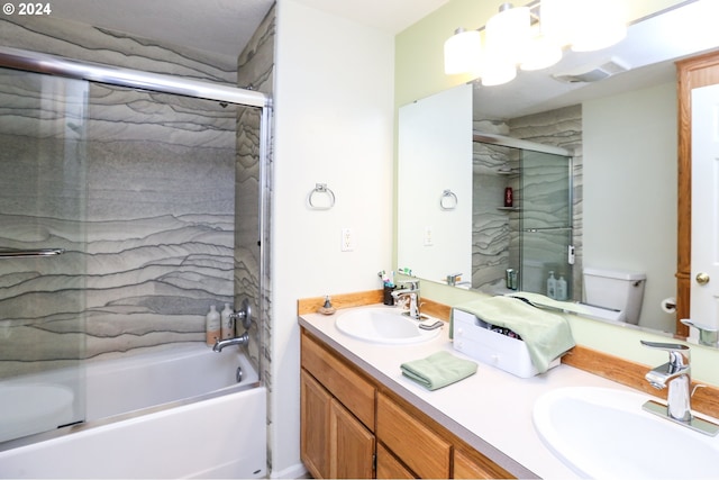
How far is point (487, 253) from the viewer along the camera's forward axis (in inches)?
61.6

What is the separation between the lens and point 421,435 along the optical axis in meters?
1.01

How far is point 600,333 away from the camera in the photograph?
1.15m

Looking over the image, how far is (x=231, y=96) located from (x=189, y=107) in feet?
2.84

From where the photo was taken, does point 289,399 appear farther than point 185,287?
No

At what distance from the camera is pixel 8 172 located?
5.79ft

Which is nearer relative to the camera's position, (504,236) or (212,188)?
(504,236)

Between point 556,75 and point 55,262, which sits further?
point 55,262

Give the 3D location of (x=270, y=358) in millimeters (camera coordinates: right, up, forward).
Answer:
(-451, -595, 1750)

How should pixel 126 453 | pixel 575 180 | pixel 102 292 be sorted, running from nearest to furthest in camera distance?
pixel 575 180, pixel 126 453, pixel 102 292

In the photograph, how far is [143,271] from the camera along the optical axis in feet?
7.23

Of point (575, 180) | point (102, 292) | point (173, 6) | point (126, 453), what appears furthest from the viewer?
point (102, 292)

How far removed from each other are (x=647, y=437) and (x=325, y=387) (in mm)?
1125

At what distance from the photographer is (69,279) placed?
185 centimetres

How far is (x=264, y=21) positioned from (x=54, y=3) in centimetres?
108

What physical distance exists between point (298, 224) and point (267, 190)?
23 centimetres

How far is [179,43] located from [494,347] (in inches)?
98.8

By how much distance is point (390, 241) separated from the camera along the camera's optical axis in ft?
6.81

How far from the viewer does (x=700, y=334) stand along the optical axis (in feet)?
3.12

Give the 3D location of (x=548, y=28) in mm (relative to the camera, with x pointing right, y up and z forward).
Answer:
(661, 738, 1211)

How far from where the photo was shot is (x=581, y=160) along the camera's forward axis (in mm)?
1185

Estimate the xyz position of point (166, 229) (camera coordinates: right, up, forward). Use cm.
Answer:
(-125, 7, 226)

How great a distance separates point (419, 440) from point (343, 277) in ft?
3.28
